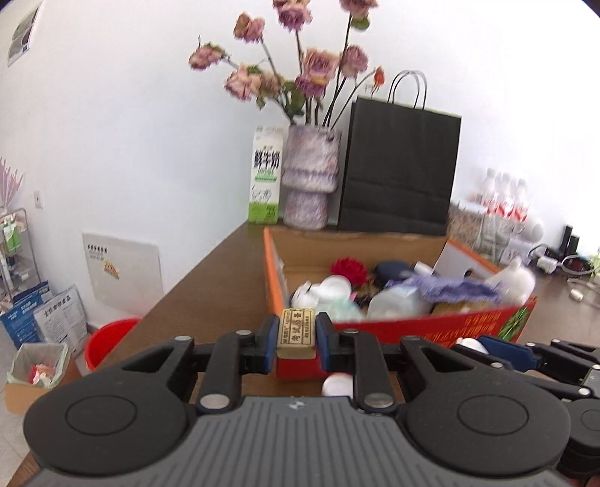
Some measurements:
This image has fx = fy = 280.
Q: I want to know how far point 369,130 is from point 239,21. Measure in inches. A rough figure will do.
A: about 15 in
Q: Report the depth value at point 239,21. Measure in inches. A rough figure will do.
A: about 16 in
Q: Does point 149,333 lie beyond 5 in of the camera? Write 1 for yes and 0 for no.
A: 1
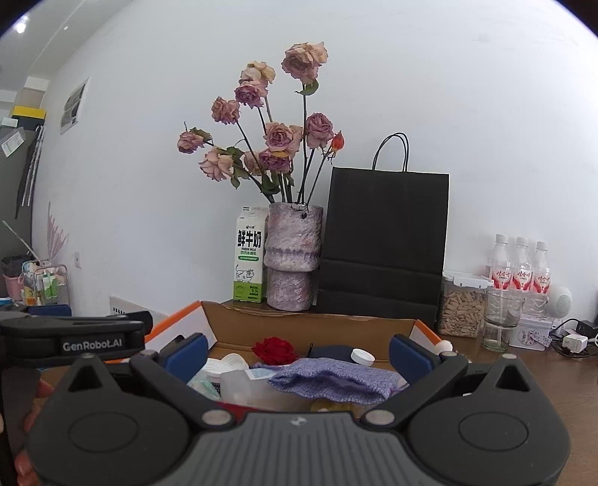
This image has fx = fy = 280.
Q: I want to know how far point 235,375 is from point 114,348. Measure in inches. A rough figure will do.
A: about 4 in
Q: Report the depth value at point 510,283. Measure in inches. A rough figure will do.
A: about 19 in
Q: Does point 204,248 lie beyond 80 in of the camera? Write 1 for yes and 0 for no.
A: 0
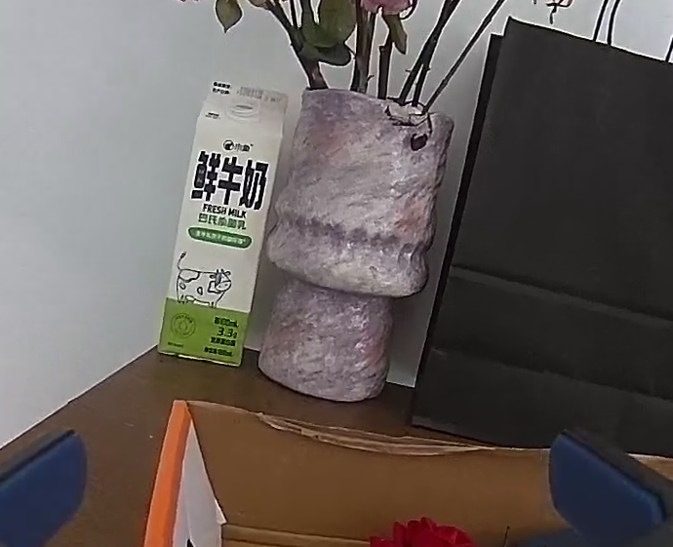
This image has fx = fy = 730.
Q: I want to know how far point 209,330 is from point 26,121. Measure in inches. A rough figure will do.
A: about 13 in
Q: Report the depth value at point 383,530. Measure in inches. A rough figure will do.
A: about 14 in
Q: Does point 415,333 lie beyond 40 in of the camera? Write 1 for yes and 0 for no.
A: 0
